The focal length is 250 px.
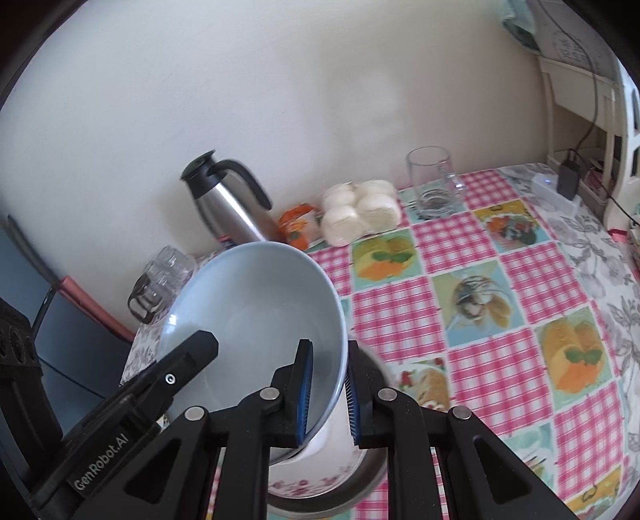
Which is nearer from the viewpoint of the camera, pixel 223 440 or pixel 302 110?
pixel 223 440

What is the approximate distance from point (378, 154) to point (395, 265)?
281 millimetres

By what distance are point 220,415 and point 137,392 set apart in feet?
0.153

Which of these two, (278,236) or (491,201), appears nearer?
(491,201)

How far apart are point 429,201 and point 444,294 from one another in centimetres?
18.7

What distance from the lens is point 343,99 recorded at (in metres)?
0.400

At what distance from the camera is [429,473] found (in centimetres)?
4.2

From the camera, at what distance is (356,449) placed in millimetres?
209

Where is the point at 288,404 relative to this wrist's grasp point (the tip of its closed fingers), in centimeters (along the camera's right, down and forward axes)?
(-1.3, 0.5, -5.4)

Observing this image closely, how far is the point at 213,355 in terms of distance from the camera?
128mm

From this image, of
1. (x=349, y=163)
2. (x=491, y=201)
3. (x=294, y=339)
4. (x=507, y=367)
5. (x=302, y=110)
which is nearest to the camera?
(x=294, y=339)

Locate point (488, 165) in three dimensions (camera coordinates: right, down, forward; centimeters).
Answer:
(40.4, -28.9, 45.8)

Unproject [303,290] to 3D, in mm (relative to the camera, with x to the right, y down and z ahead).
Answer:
(-11, 5, 135)

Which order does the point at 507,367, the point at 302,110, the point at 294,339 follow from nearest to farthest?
1. the point at 294,339
2. the point at 507,367
3. the point at 302,110

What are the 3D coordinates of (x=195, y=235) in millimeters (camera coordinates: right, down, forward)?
(-405, -144, 683)

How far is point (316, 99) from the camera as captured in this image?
1.316ft

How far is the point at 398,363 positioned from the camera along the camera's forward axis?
11.59 inches

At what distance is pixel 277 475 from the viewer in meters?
0.217

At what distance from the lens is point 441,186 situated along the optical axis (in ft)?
1.200

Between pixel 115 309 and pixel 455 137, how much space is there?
69.98 inches

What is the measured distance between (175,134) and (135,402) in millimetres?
623

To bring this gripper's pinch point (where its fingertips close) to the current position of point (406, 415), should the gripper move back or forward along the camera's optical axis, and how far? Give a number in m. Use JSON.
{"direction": "back", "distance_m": 0.063}

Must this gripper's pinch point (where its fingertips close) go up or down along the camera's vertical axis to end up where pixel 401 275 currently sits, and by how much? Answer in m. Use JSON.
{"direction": "up", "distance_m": 0.046}

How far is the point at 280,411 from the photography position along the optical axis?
0.072 meters

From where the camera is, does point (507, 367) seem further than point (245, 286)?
Yes

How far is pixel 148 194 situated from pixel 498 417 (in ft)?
2.988

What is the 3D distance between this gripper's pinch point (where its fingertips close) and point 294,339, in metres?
0.021
